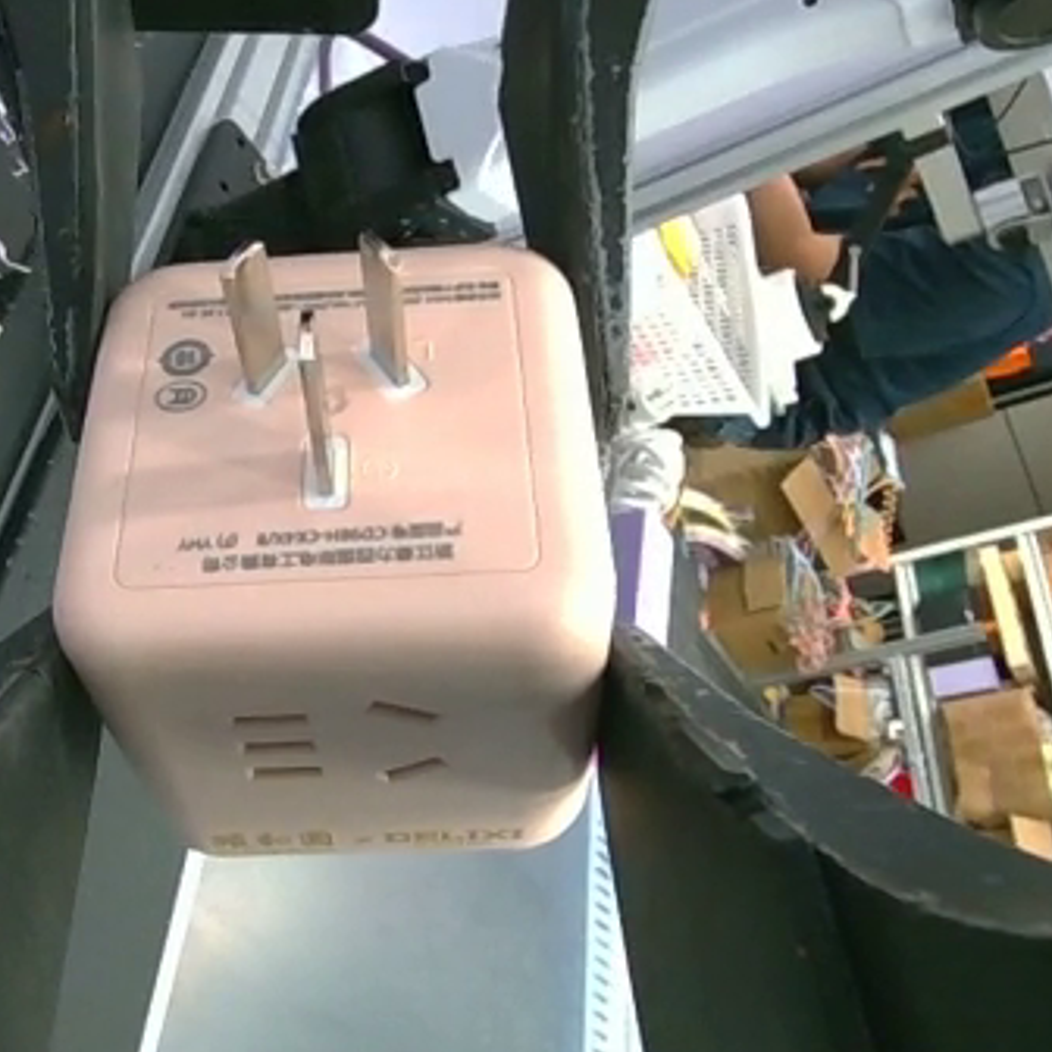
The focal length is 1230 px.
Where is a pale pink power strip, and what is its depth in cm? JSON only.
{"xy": [336, 593], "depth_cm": 11.8}
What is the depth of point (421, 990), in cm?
57.9
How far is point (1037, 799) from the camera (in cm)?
354.0
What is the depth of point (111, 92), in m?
0.151
